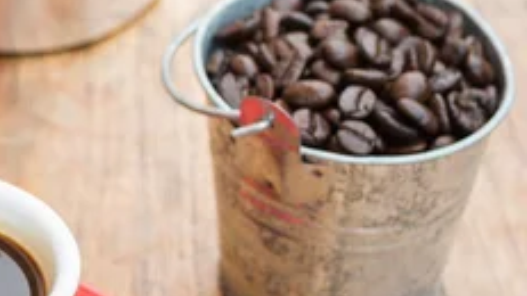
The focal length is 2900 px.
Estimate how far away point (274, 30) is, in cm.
70.2
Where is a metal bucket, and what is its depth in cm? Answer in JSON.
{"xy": [331, 203], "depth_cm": 67.0}
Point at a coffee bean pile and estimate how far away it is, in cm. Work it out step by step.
Location: (361, 69)
Edges: (213, 46), (498, 92)
Span in the image = √((498 - 213)² + (92 - 46)²) = 289 px
Real span ≈ 6.9 cm
Distance from the camera = focal length · real span / span in the image = 2900 · 6.9 / 289 = 69.2 cm
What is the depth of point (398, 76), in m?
0.680
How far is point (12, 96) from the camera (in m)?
0.789
